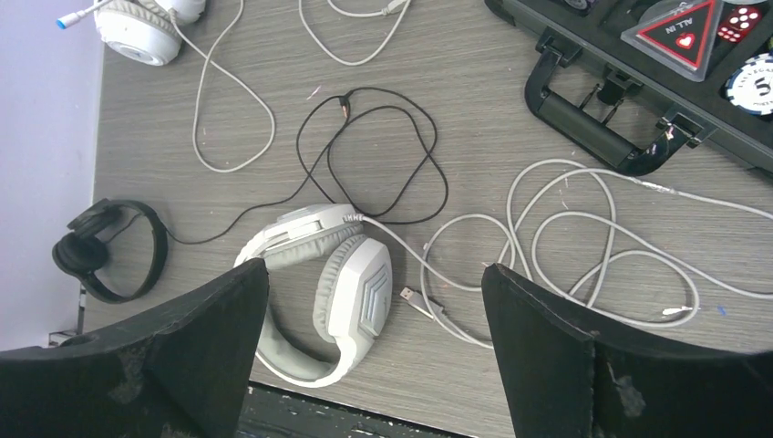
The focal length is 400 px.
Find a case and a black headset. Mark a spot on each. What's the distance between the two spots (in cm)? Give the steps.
Case: at (578, 34), depth ≈ 33.3 cm
Black headset: at (78, 253), depth ≈ 58.7 cm
Difference across the image ≈ 65.6 cm
Depth difference = 58.7 − 33.3 = 25.4 cm
Total distance = √(difference across the image² + depth difference²) = √(65.6² + 25.4²) = 70.3 cm
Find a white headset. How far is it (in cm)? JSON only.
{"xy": [310, 234], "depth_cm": 38.1}
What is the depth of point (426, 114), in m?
0.43
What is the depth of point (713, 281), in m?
0.33
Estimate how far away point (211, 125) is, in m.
0.56
